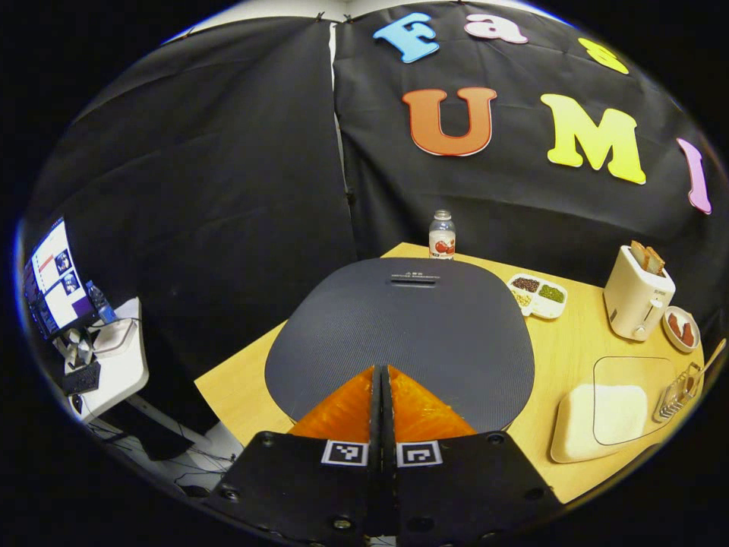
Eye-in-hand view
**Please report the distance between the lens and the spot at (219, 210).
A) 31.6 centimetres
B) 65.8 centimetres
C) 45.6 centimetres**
B

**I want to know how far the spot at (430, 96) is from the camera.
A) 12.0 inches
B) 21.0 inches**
B

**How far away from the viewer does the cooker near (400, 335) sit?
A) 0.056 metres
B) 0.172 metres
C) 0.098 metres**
B

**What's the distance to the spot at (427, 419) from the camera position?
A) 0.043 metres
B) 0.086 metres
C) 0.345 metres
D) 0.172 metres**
B

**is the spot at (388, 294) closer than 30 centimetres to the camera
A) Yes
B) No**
A

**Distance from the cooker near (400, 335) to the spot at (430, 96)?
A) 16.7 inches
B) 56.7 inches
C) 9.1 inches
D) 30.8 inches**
D

